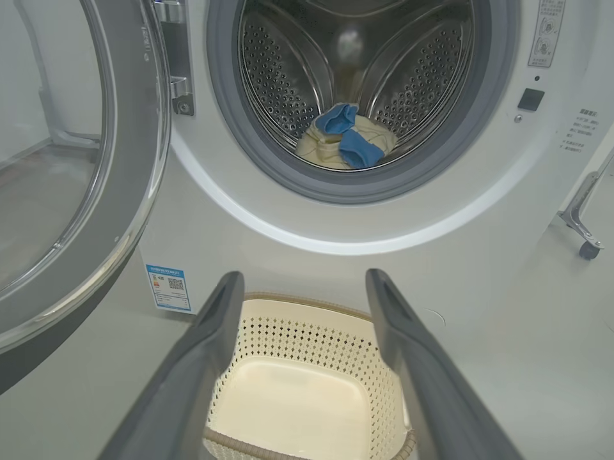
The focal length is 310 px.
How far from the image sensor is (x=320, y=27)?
54.7 centimetres

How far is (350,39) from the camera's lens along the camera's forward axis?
0.55 metres

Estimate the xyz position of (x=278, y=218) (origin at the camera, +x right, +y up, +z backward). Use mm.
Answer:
(-38, 16, -422)

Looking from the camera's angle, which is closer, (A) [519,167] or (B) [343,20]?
(A) [519,167]

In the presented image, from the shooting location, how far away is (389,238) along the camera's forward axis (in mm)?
440

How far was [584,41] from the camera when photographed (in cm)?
27.7

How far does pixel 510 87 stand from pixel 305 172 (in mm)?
237

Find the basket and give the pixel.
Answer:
[299, 332]

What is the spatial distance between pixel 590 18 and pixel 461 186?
0.20 meters

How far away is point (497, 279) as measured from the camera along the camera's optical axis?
43.6 cm

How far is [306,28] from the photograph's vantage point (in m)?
0.55

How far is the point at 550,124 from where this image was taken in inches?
12.79

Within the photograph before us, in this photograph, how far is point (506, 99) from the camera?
331mm

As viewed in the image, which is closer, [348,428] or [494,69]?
[494,69]

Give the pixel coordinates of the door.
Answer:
[126,192]

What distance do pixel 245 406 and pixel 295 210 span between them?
322 mm

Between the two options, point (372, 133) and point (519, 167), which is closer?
point (519, 167)

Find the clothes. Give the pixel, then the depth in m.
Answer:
(345, 138), 0.488 m

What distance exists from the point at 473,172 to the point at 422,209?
73mm

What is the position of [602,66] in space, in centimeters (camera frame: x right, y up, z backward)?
(28.0, 15.4, -28.3)
